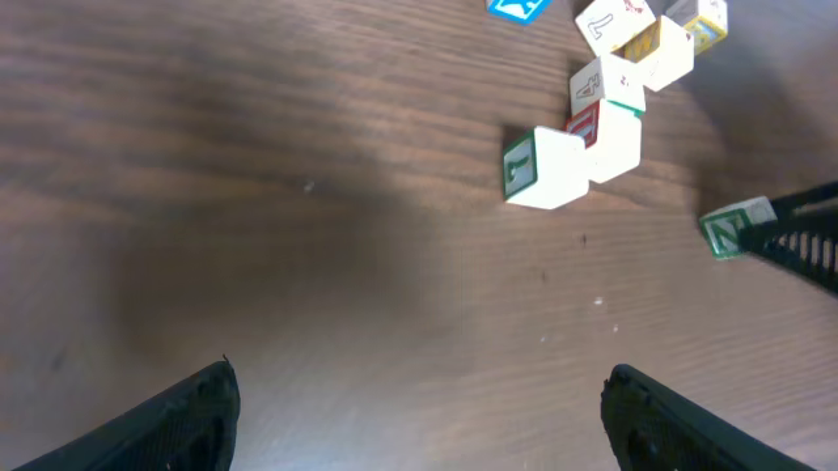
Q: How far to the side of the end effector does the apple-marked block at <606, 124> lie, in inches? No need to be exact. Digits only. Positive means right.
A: +4
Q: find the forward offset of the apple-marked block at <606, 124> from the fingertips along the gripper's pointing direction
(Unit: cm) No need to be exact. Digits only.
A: 16
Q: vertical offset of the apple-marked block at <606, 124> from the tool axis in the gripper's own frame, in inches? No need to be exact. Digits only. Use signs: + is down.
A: -1
